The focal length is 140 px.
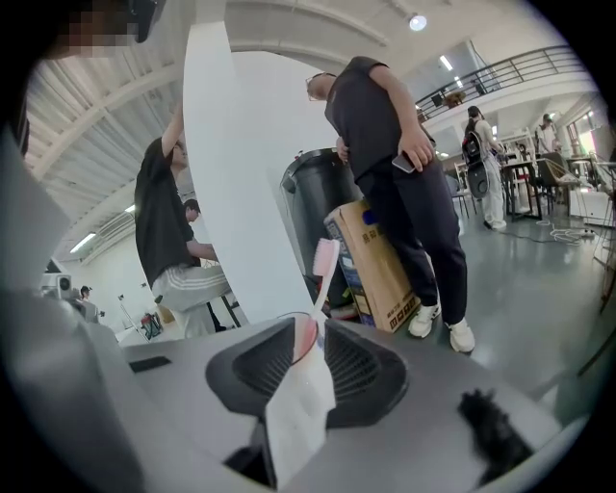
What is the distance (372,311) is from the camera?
639 mm

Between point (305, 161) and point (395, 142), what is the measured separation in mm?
447

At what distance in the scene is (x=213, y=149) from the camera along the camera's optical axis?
380mm

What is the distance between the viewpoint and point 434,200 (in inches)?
14.82

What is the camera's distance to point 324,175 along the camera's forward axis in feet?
2.45

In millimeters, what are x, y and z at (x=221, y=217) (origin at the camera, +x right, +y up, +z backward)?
(-277, 92, -412)

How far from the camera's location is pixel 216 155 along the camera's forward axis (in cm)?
38.6

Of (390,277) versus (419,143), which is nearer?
(419,143)

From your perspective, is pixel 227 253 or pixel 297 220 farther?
pixel 297 220

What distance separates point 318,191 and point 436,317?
907 mm

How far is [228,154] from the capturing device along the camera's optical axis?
0.40 metres

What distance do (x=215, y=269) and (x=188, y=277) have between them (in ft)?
0.47

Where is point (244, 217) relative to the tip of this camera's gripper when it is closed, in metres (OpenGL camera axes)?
(-0.202, 0.148, -0.335)

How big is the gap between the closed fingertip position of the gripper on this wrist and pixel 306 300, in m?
0.47

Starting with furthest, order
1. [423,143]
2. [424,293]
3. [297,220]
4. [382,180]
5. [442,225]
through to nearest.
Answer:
[297,220] > [424,293] > [382,180] > [442,225] > [423,143]

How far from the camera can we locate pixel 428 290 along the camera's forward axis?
23.33 inches

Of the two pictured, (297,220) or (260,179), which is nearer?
(260,179)

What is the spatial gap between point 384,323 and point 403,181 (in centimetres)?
61.7

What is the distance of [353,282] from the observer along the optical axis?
0.68 meters

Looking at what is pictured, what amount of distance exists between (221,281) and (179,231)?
366mm

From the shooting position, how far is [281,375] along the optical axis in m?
0.08

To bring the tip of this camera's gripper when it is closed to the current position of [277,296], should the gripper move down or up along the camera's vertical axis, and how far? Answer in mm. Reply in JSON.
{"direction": "down", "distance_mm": 125}

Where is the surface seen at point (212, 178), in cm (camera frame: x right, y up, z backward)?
(-31.2, 21.8, -39.0)

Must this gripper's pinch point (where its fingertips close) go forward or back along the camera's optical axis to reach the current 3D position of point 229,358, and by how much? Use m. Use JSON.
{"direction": "back", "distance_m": 0.056}

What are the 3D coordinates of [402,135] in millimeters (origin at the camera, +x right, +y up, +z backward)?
(310, 371, -364)

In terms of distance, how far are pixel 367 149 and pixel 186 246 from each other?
999mm

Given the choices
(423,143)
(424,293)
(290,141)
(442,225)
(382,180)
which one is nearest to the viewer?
(423,143)
